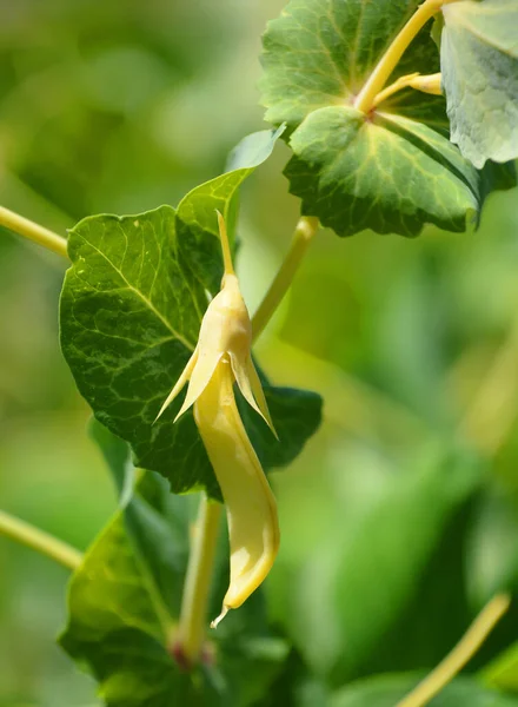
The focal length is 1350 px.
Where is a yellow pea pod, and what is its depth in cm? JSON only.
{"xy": [228, 433], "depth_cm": 19.3}
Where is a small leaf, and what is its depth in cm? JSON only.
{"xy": [380, 174], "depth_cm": 21.6}
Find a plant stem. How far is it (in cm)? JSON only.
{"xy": [198, 581], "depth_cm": 24.1}
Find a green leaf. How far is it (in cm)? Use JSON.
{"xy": [159, 325], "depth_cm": 21.4}
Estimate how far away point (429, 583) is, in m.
0.32
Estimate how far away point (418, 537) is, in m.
0.32
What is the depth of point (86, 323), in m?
0.20
